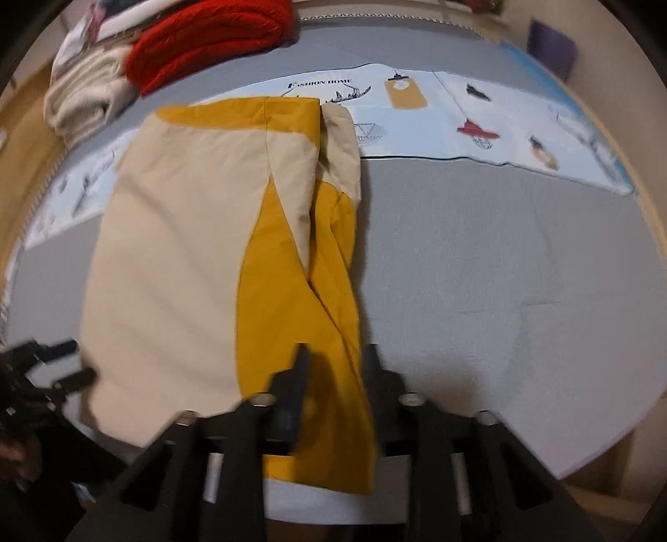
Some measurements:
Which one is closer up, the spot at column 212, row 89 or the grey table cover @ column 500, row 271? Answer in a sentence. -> Out of the spot at column 212, row 89 and the grey table cover @ column 500, row 271, closest to the camera is the grey table cover @ column 500, row 271.
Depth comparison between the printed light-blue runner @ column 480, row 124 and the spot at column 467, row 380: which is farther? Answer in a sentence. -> Given the printed light-blue runner @ column 480, row 124 and the spot at column 467, row 380, the farther one from the lens is the printed light-blue runner @ column 480, row 124.
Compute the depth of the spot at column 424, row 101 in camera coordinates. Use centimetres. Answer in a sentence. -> In camera coordinates, the spot at column 424, row 101 has a depth of 33.4 cm.
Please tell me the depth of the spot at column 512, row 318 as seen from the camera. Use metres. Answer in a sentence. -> The spot at column 512, row 318 sits 0.203 m from the camera.
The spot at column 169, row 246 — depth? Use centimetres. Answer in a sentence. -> The camera is separated from the spot at column 169, row 246 by 19.0 cm.
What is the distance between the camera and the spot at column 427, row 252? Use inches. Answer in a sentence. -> The spot at column 427, row 252 appears at a camera distance of 9.3 in.
